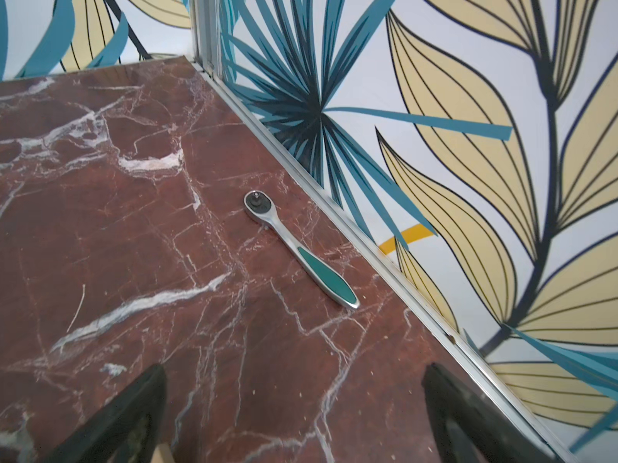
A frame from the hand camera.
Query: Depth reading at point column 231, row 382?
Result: The distance between the lens and point column 231, row 382 is 0.192m.
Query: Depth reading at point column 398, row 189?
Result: The distance between the lens and point column 398, row 189 is 0.292m.
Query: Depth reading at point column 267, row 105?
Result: The distance between the lens and point column 267, row 105 is 0.403m.
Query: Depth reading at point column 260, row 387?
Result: The distance between the lens and point column 260, row 387 is 0.195m.
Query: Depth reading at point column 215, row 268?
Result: The distance between the lens and point column 215, row 268 is 0.234m.
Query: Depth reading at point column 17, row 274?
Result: The distance between the lens and point column 17, row 274 is 0.191m.
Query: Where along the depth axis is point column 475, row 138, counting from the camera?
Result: The range from the camera to point column 475, row 138 is 0.216m.
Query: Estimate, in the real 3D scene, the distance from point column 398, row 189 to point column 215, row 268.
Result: Straight-line distance, point column 398, row 189 to point column 215, row 268: 0.206m.
